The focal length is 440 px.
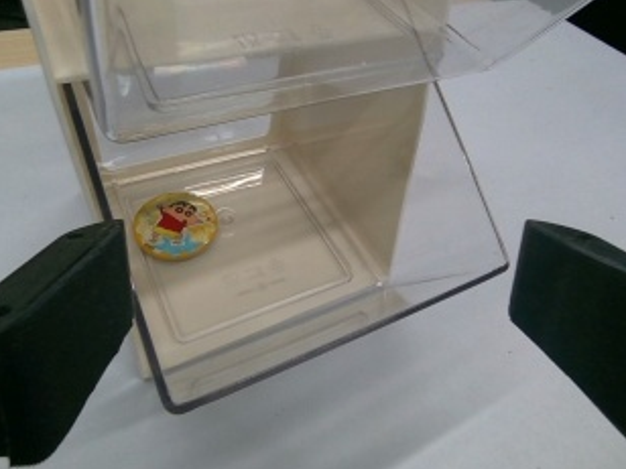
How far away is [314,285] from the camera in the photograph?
0.233m

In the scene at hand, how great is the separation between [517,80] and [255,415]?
0.381 metres

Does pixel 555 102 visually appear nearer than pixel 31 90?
No

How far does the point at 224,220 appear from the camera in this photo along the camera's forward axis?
0.251 m

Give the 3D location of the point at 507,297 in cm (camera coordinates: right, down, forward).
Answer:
(10.9, 3.6, 25.3)

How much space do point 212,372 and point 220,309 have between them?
0.031 metres

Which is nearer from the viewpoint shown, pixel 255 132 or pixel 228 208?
pixel 228 208

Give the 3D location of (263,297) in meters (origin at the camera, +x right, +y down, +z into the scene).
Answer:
(-0.026, 0.032, 0.223)

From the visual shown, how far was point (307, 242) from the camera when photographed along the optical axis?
0.251m

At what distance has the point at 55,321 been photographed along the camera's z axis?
0.066 metres

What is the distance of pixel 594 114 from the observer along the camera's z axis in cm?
40.2

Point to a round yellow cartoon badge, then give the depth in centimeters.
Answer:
[175, 226], 23.5 centimeters

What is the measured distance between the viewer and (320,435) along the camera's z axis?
0.623 feet

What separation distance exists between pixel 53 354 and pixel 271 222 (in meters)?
0.193

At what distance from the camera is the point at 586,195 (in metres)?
0.324

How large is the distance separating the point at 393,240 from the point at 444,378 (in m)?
0.072

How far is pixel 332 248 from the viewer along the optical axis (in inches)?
9.79

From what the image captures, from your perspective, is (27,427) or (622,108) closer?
(27,427)
